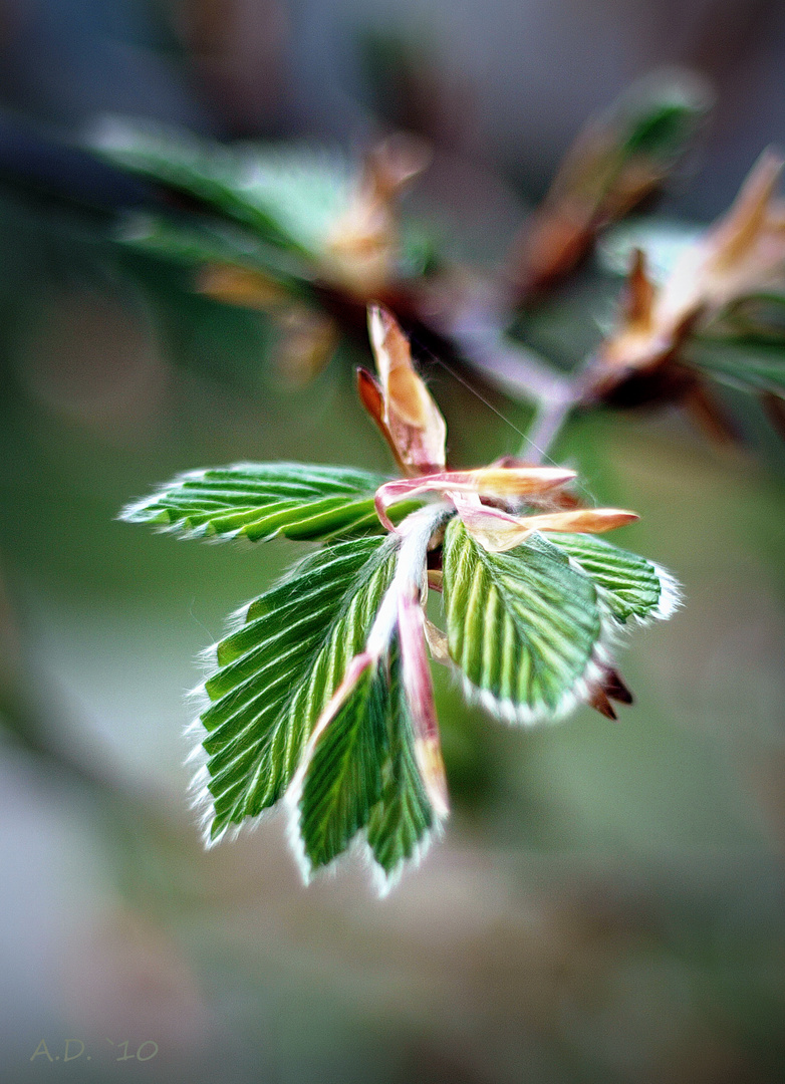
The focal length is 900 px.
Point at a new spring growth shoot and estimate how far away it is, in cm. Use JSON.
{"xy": [374, 631], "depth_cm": 6.0}
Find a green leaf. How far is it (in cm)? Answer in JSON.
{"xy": [285, 673], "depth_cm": 6.4}
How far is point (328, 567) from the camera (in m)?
0.064
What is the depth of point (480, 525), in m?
0.063
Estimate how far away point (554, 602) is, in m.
0.059
